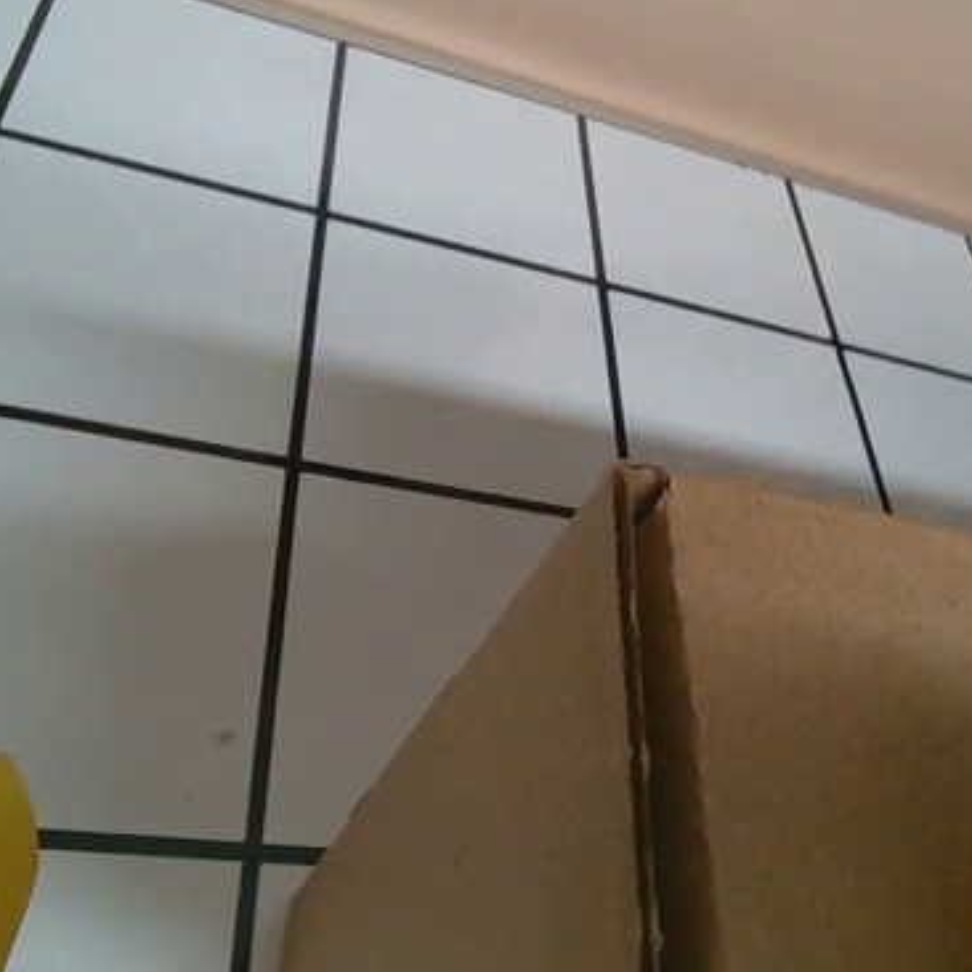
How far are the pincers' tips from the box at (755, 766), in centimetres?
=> 1.9 cm
